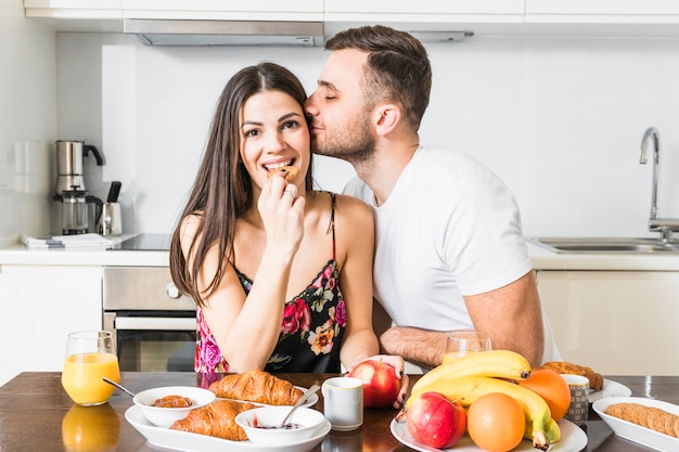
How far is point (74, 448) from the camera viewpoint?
1081 mm

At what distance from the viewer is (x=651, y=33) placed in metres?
3.08

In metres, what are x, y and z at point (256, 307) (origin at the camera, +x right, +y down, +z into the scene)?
(-0.17, 0.16, 1.53)

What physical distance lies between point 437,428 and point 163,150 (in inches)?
96.0

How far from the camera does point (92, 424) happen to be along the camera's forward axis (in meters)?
1.19

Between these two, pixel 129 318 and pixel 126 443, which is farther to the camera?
pixel 129 318

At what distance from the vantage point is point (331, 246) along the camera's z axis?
1841mm

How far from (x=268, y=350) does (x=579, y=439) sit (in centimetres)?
66

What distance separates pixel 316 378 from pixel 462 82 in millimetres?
2087

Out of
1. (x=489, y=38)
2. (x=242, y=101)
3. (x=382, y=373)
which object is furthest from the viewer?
(x=489, y=38)

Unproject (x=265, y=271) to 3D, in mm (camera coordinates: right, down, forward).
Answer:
(-150, 92, 1546)

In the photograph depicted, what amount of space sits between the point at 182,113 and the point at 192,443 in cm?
233

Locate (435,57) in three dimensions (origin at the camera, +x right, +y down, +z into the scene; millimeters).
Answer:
(405, -709, 3219)

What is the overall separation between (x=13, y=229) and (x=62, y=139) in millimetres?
556

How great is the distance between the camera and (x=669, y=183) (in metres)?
3.22

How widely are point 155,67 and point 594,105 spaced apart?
6.11ft

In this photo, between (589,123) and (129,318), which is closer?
(129,318)

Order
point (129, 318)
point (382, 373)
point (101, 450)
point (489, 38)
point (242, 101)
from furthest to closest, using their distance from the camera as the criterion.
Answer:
1. point (489, 38)
2. point (129, 318)
3. point (242, 101)
4. point (382, 373)
5. point (101, 450)

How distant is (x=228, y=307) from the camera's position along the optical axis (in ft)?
5.33

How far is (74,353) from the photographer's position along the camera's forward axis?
1305mm

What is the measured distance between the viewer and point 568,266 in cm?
262

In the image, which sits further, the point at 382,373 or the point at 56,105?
the point at 56,105

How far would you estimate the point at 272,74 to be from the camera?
1.78 meters
